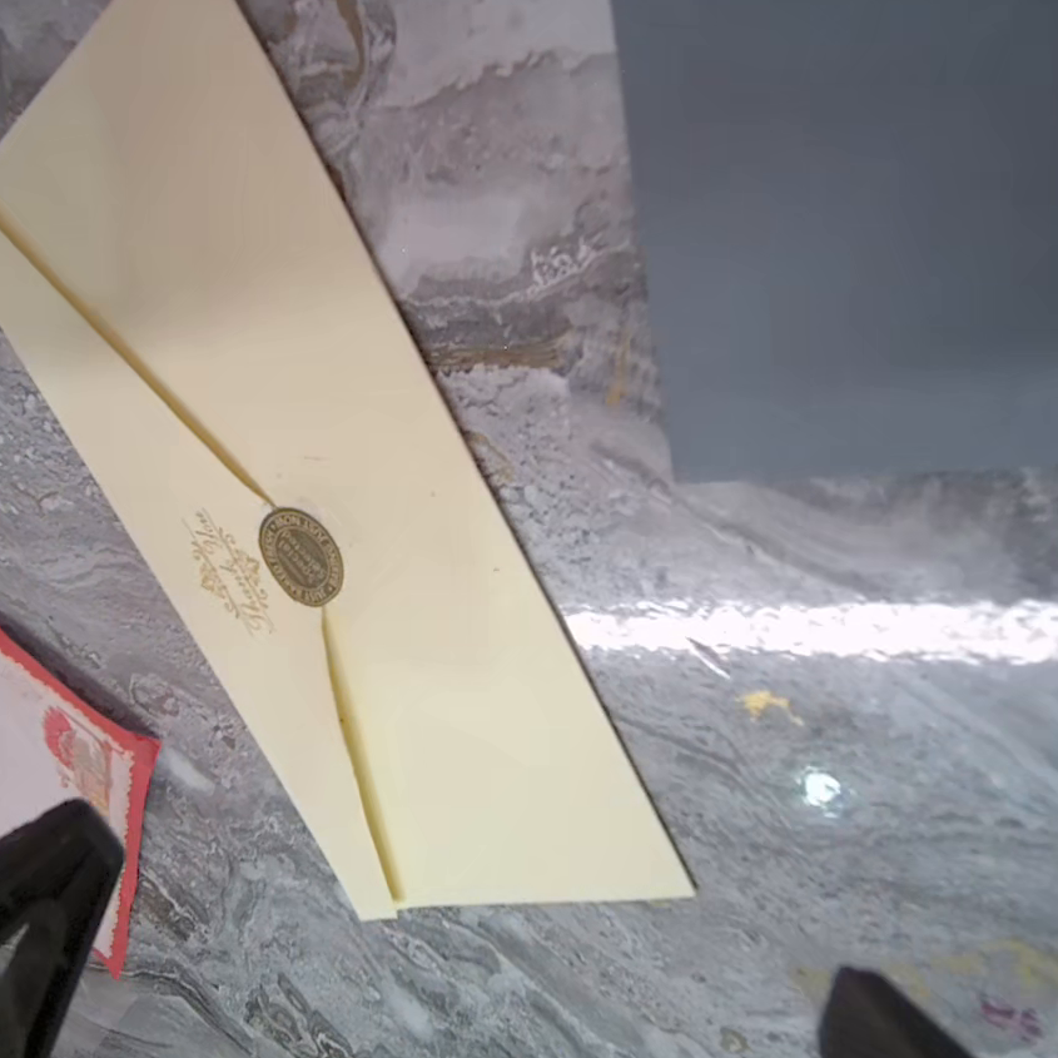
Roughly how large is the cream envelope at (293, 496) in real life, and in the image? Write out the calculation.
Real span ~ 22.1 cm
Edges: (62, 66), (512, 902)
Span in the image = sqrt((512 - 62)**2 + (902 - 66)**2) = 949 px
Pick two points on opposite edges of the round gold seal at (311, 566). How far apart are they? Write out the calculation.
Real span ~ 2.5 cm
Edges: (264, 519), (337, 593)
Span in the image = sqrt((337 - 264)**2 + (593 - 519)**2) = 104 px
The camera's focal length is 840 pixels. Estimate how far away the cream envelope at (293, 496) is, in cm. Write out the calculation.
Depth = focal length * real span / span in the image = 840 * 22.1 / 949 = 19.6 cm
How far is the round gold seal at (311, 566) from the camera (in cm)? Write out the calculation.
Depth = focal length * real span / span in the image = 840 * 2.5 / 104 = 20.2 cm
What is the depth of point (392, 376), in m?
0.177
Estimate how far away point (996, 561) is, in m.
0.139
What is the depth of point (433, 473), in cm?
18.3
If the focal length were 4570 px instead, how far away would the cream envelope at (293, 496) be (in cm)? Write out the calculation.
Depth = focal length * real span / span in the image = 4570 * 22.1 / 949 = 106.4 cm
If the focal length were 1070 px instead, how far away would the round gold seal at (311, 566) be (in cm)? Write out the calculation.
Depth = focal length * real span / span in the image = 1070 * 2.5 / 104 = 25.7 cm
